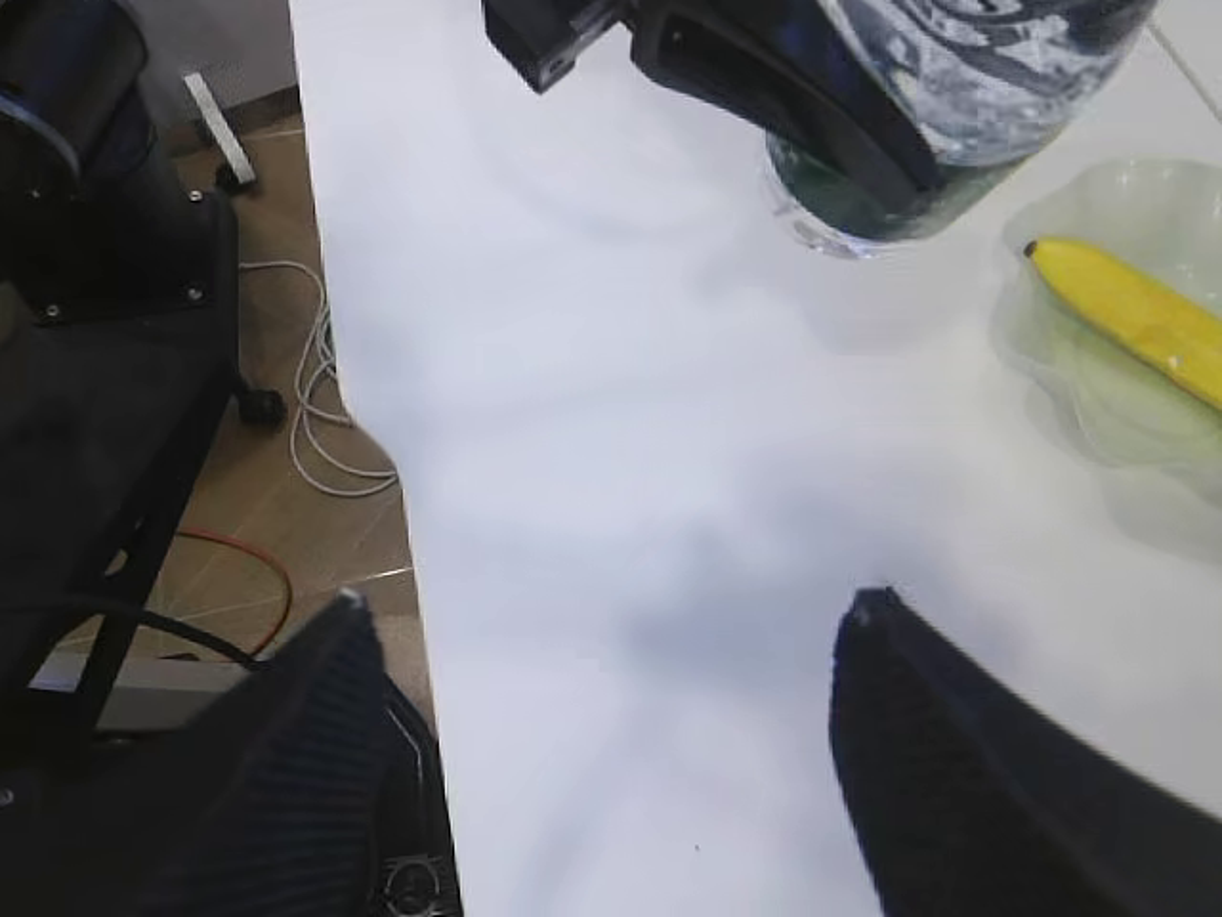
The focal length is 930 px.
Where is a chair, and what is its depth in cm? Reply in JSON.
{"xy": [96, 383], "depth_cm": 51.0}
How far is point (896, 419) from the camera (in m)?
0.523
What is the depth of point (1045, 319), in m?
0.542
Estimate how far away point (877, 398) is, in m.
0.528
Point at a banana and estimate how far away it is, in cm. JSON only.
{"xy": [1127, 316], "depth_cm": 51.8}
